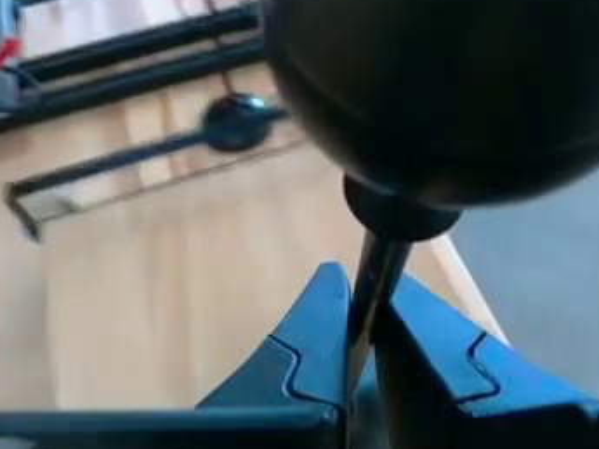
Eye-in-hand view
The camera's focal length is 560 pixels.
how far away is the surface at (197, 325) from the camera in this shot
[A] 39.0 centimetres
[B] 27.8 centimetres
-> B
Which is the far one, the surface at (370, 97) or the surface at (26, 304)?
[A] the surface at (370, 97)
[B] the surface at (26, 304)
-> B
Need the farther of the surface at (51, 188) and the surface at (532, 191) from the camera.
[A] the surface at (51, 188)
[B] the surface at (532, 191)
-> A
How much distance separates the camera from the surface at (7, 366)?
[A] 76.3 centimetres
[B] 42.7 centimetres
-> B
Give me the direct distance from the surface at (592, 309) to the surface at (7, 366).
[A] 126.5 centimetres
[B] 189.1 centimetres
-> A
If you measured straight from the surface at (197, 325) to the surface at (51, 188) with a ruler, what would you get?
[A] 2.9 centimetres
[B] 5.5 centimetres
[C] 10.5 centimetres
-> C
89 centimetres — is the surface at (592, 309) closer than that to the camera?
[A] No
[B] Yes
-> A
